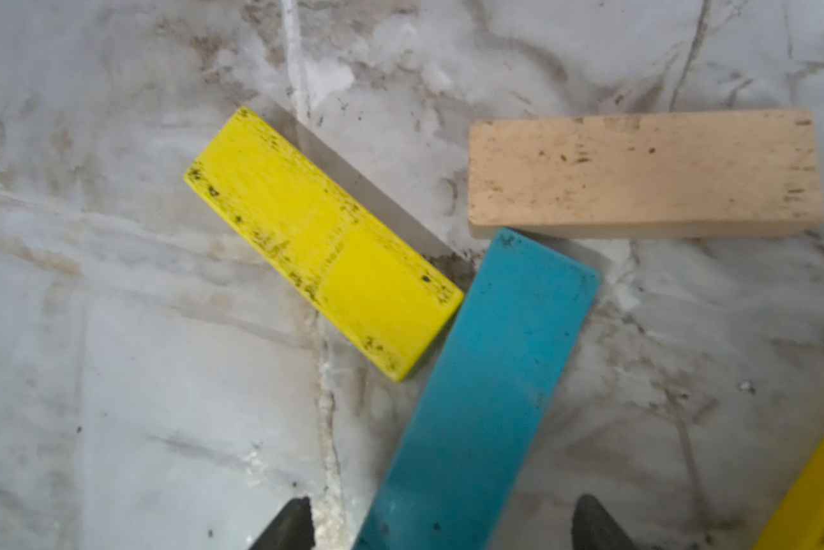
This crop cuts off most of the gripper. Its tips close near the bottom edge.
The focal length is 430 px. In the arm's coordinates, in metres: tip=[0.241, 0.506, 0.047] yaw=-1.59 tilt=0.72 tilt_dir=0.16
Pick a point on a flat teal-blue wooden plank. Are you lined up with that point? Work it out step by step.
Flat teal-blue wooden plank: at (480, 402)
Going straight down, the gripper lands at: (452, 510)
Gap right in the image ≈ 0.008 m
Gap up in the image ≈ 0.024 m
Image right, in the arm's axes = (cos(yaw), sin(yaw)) = (cos(-1.59), sin(-1.59)) = (-0.019, -1.000)
Image up, in the arm's axes = (-sin(yaw), cos(yaw)) = (1.000, -0.019)
Move = gap right × image right + gap up × image up = 0.008 × (-0.019, -1.000) + 0.024 × (1.000, -0.019) = (0.024, -0.008) m
New position = tip + move = (0.241, 0.506) + (0.024, -0.008) = (0.265, 0.498) m
Distance to move = √(0.024² + (-0.008)²) = 0.025 m
Lined up (within 0.02 m)? 0.025 ≥ 0.02, so no
